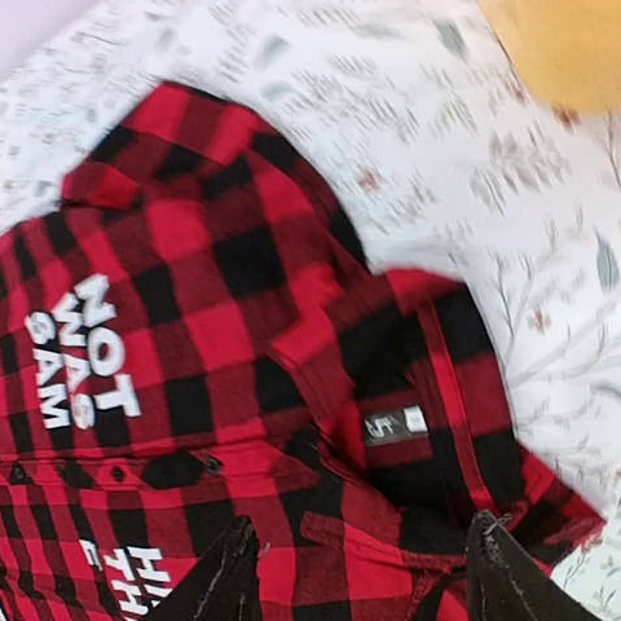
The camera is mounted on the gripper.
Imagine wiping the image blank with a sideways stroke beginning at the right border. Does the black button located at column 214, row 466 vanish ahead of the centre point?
no

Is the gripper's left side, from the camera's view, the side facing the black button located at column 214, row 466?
yes

